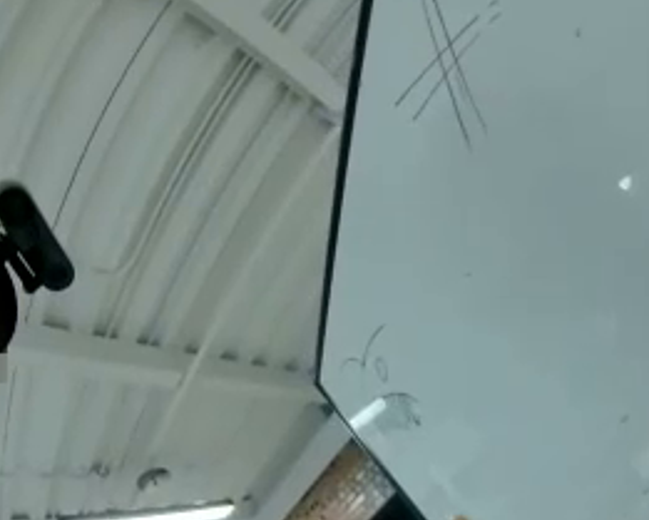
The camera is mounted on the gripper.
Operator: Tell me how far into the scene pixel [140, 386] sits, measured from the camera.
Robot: 1.98 metres
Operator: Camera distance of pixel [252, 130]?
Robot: 1.72 metres
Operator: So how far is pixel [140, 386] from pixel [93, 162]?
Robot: 1.23 metres
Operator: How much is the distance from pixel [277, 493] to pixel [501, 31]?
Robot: 3.70 metres
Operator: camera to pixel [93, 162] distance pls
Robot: 1.43 metres
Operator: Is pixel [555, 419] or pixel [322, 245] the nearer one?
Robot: pixel [555, 419]
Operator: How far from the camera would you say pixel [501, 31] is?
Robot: 0.31 metres
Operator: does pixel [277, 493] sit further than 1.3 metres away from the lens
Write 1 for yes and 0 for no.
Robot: 1
